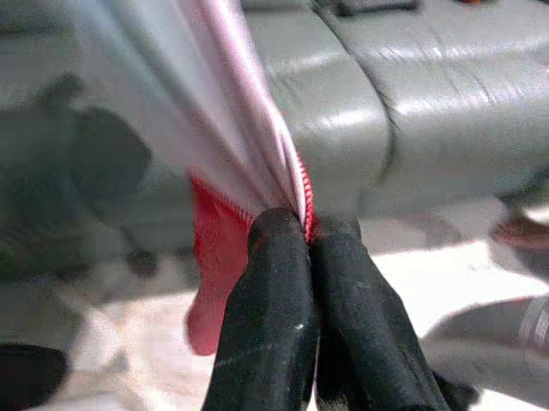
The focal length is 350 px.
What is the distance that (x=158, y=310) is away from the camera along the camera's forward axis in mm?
782

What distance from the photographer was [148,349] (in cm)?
73.0

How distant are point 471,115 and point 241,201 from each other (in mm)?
652

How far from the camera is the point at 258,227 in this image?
78 mm

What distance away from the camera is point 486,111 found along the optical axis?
2.061ft

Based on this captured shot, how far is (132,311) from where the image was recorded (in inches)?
30.76

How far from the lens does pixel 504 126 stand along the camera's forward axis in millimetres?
643

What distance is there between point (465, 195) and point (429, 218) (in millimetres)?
132

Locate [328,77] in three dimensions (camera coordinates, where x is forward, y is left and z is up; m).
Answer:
(0.651, -0.093, 0.238)

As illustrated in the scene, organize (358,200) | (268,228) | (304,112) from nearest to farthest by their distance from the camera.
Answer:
(268,228), (304,112), (358,200)

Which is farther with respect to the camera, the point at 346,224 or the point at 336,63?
the point at 336,63

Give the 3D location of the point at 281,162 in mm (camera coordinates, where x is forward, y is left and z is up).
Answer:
(83, -1, 10)

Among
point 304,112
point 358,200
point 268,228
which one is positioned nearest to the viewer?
point 268,228

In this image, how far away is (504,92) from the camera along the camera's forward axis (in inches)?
25.08

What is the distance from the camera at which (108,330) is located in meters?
0.759

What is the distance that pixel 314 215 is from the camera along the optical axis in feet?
0.281

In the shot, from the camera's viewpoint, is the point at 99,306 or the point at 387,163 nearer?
the point at 387,163

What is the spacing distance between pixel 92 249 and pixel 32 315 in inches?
9.14

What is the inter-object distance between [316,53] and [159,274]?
611 mm

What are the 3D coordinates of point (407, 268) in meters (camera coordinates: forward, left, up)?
(0.848, -0.314, -0.156)

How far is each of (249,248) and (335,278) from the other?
0.077ft

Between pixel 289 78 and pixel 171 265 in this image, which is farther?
pixel 171 265

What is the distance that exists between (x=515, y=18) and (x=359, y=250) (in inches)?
40.00
